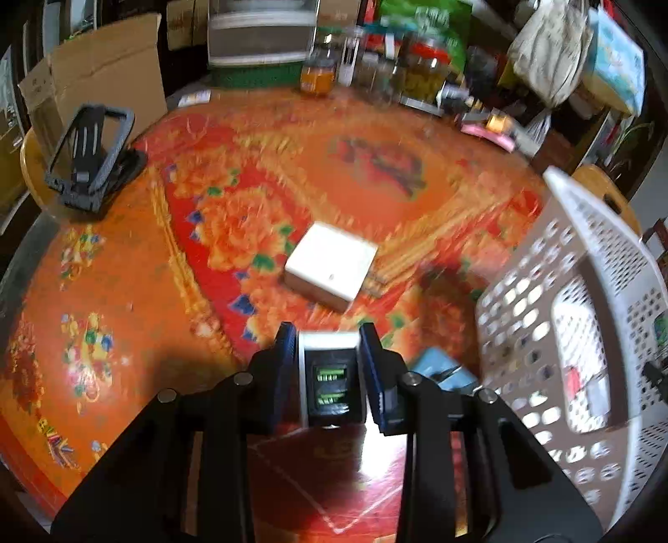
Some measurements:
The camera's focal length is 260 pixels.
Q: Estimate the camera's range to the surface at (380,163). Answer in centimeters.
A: 29.8 centimeters.
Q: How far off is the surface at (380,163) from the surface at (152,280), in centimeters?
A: 27.9 centimeters
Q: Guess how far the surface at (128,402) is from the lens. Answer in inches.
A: Close to 4.5 inches.
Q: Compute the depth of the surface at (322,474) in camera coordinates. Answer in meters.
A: Close to 0.114 meters.
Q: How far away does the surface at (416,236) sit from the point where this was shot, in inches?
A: 9.2 inches.
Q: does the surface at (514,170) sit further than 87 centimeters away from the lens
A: no
